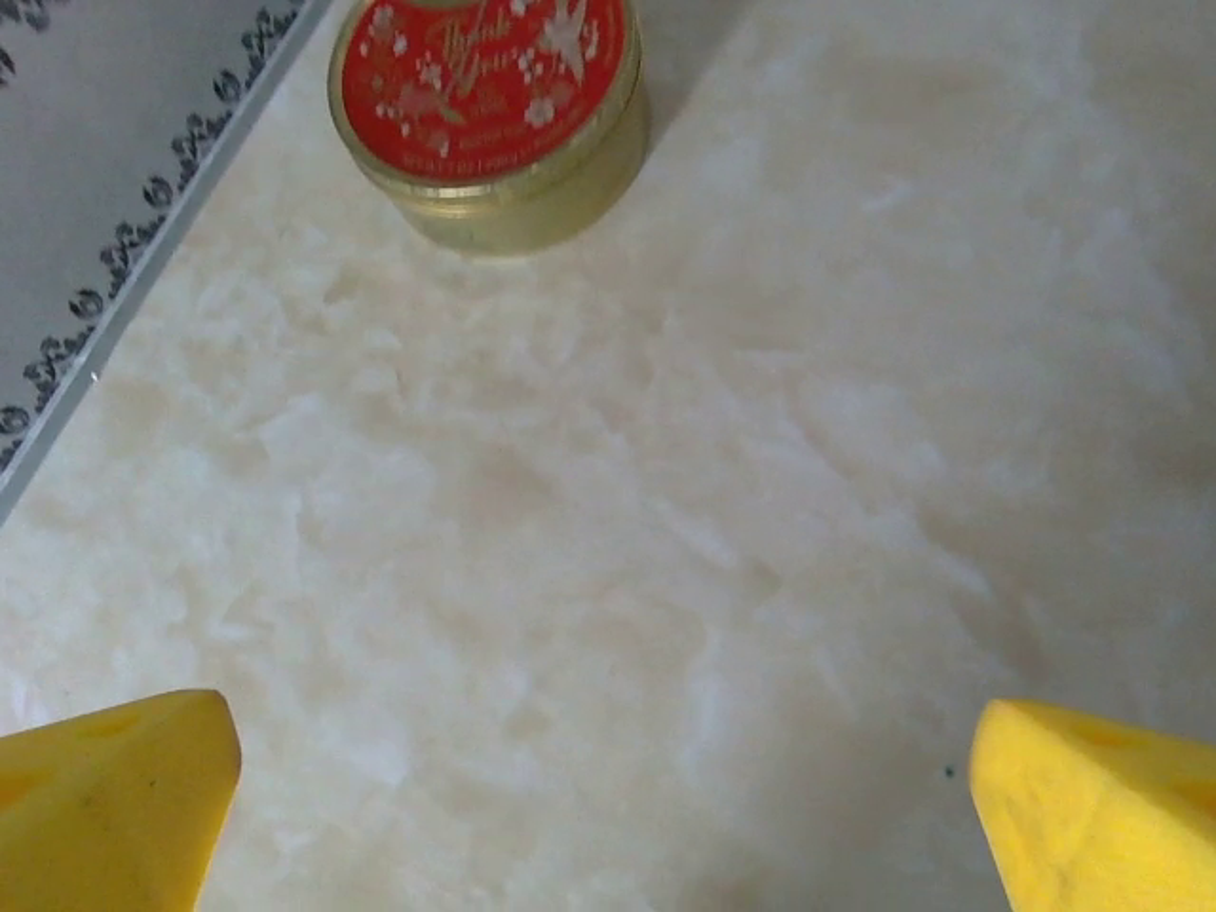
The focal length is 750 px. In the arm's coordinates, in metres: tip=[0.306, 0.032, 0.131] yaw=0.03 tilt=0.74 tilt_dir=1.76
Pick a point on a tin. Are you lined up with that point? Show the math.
Tin: pixel (496, 114)
Where the gripper would land if lowered vertically: (659, 699)
Gap right in the picture ≈ -0.043 m
Gap up in the picture ≈ 0.164 m
Picture right, in the arm's axes = (cos(yaw), sin(yaw)) = (cos(0.03), sin(0.03)) = (1.000, 0.030)
Picture up, in the arm's axes = (-sin(yaw), cos(yaw)) = (-0.030, 1.000)
Move = gap right × picture right + gap up × picture up = -0.043 × (1.000, 0.030) + 0.164 × (-0.030, 1.000) = (-0.048, 0.163) m
Goal = tip + move = (0.306, 0.032) + (-0.048, 0.163) = (0.258, 0.195) m
Length of the move = √((-0.048)² + 0.163²) = 0.170 m
Lined up (within 0.02 m)? 0.170 ≥ 0.02, so no
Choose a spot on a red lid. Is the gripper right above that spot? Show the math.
Red lid: pixel (462, 94)
Where the gripper would land if lowered vertically: (659, 699)
Gap right in the picture ≈ -0.054 m
Gap up in the picture ≈ 0.174 m
Picture right, in the arm's axes = (cos(yaw), sin(yaw)) = (cos(0.03), sin(0.03)) = (1.000, 0.030)
Picture up, in the arm's axes = (-sin(yaw), cos(yaw)) = (-0.030, 1.000)
Move = gap right × picture right + gap up × picture up = -0.054 × (1.000, 0.030) + 0.174 × (-0.030, 1.000) = (-0.059, 0.172) m
Goal = tip + move = (0.306, 0.032) + (-0.059, 0.172) = (0.247, 0.204) m
Length of the move = √((-0.059)² + 0.172²) = 0.182 m
Lined up (within 0.02 m)? 0.182 ≥ 0.02, so no
